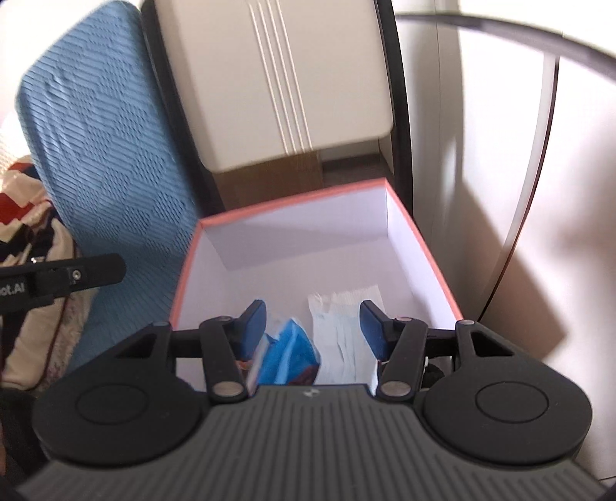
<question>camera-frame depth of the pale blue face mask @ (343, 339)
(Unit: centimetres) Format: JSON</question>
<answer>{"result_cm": 33.2}</answer>
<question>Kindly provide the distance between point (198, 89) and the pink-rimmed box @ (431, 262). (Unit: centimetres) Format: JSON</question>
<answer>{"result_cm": 38.8}</answer>
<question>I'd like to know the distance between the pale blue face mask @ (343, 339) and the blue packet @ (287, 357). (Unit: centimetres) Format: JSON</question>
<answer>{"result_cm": 8.5}</answer>
